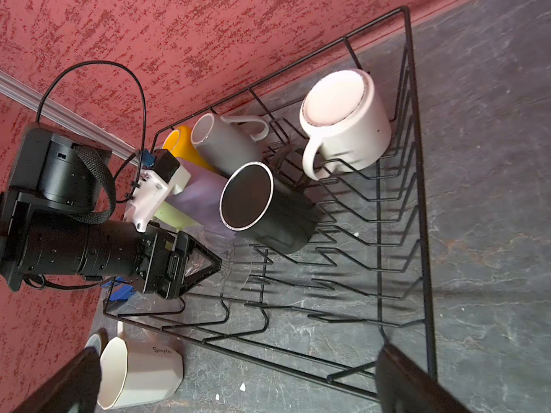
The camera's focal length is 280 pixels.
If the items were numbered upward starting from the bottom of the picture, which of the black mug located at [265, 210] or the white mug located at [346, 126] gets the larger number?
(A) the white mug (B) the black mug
A
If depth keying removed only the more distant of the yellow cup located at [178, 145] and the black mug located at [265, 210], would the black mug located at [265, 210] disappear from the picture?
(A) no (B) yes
A
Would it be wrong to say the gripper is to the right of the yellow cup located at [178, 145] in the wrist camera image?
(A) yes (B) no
B
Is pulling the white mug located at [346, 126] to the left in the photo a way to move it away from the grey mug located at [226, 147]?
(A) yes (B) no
B
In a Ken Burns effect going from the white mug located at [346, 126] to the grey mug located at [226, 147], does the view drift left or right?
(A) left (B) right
A
